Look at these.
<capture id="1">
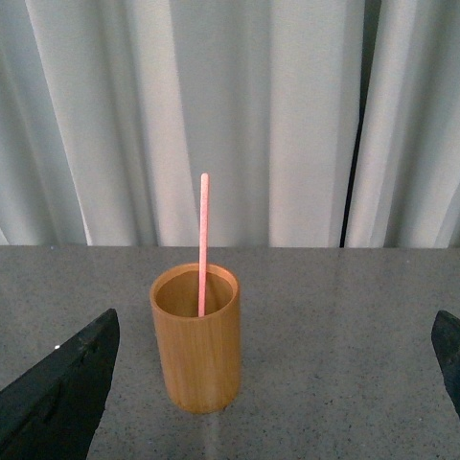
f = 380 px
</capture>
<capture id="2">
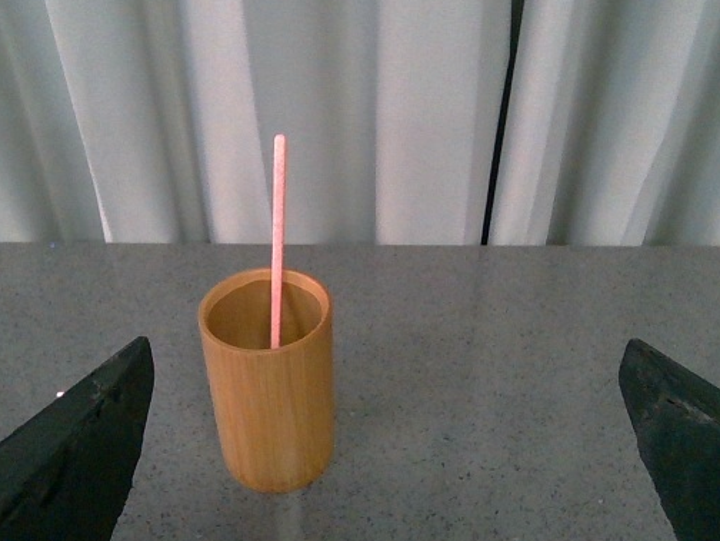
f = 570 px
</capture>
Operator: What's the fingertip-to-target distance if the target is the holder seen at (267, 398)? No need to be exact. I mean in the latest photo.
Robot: 25 cm.
